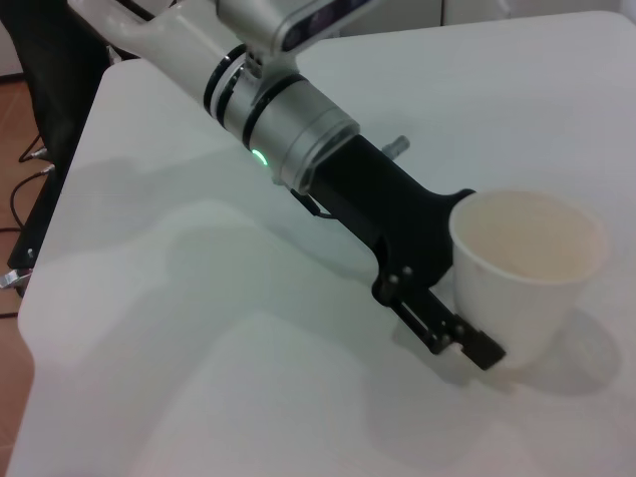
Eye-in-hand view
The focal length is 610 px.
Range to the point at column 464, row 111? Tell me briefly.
60.2 cm.
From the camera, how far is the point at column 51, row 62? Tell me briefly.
Somewhere near 142.1 cm.
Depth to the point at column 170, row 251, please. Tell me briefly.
Close to 47.0 cm.
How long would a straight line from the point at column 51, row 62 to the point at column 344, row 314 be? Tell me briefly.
Close to 127.3 cm.
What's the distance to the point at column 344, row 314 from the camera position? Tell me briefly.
Looks like 41.4 cm.
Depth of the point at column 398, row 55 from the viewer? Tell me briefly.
Close to 70.0 cm.
